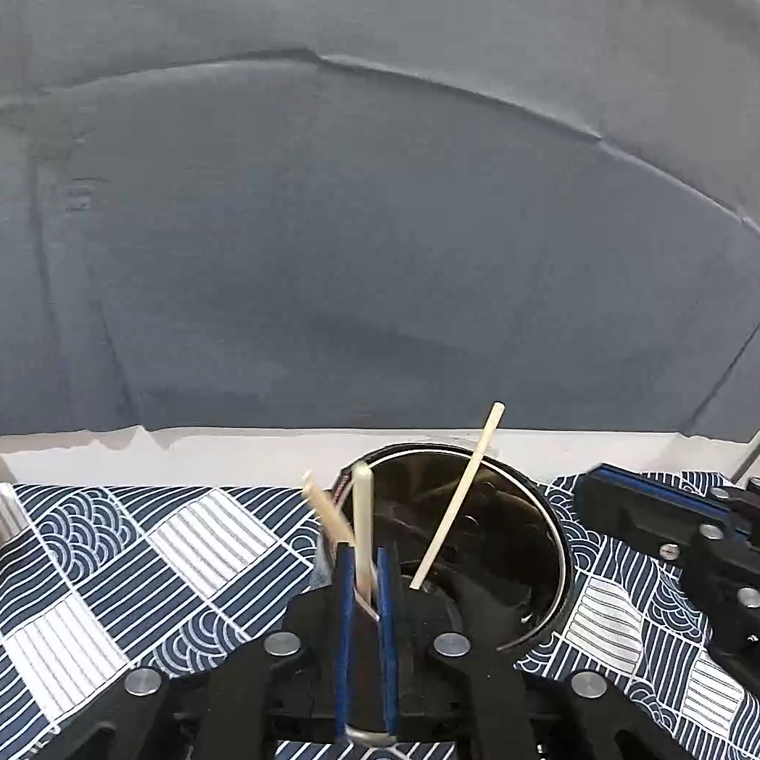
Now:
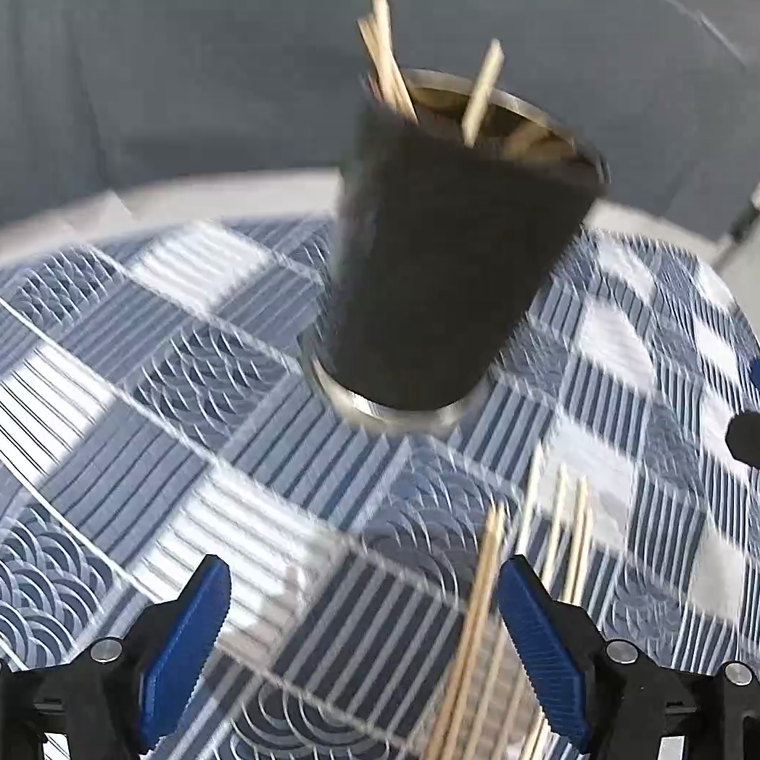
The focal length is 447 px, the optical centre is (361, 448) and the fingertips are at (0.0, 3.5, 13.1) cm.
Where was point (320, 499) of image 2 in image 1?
out of view
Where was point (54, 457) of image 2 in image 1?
[72, 701]
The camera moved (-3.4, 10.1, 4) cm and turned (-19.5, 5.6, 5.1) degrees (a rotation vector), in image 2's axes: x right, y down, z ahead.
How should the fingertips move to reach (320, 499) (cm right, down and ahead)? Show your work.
Same point in image 1: out of view, so can't triangulate
Depth: about 22.0 cm
Right of the camera = (x - centre x) * depth / focal length = (320 - 361) * 22.0 / 447 = -2.0 cm
Down from the camera = (y - centre y) * depth / focal length = (499 - 448) * 22.0 / 447 = 2.5 cm
Offset = (right, down, depth) - fingertips = (-2.0, 2.5, 22.0) - (0.0, 3.5, 13.1) = (-2.0, -1.0, 8.9) cm
Would closing now pinch that exact spot? no
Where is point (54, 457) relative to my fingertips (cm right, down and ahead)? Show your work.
Same point in image 1: (72, 701)
Lens distortion: too large to triangulate
Depth: about 19.8 cm
Right of the camera: about -16.4 cm
Down from the camera: about 0.5 cm
Offset = (right, down, depth) - fingertips = (-16.4, 0.5, 19.8) - (0.0, 3.5, 13.1) = (-16.4, -3.0, 6.7) cm
Would closing now pinch that exact spot? no
